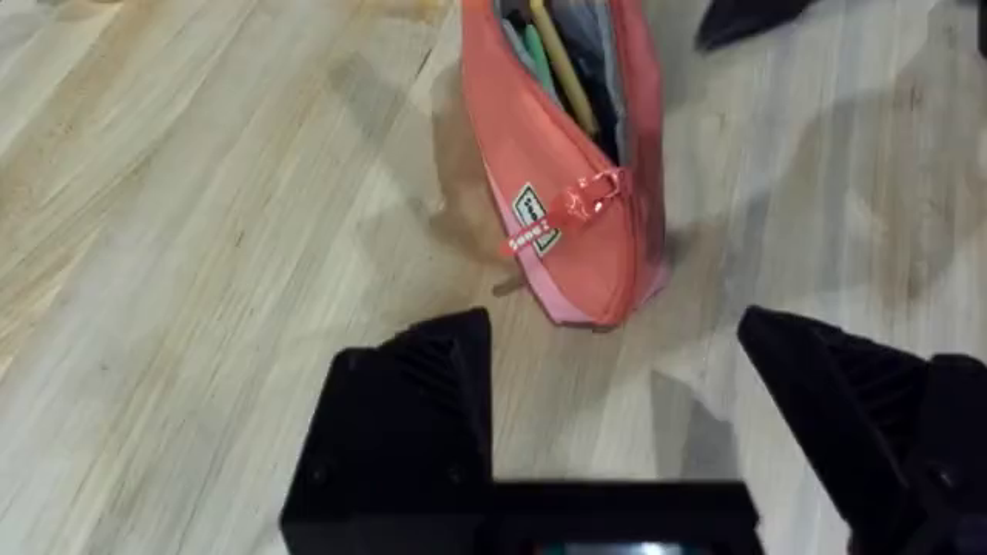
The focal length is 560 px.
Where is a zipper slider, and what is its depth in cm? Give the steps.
Position in the image: (580, 202)
Edges: (552, 199), (577, 229)
Size in the image = √((577 - 552)² + (229 - 199)²) = 39 px
True size ≈ 1.9 cm
Depth = focal length × true size / size in the image = 560 × 1.9 / 39 = 27.3 cm
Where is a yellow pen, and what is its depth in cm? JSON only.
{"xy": [560, 60], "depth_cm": 34.1}
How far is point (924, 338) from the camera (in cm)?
32.8
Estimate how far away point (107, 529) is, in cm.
28.0
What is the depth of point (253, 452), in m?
0.29
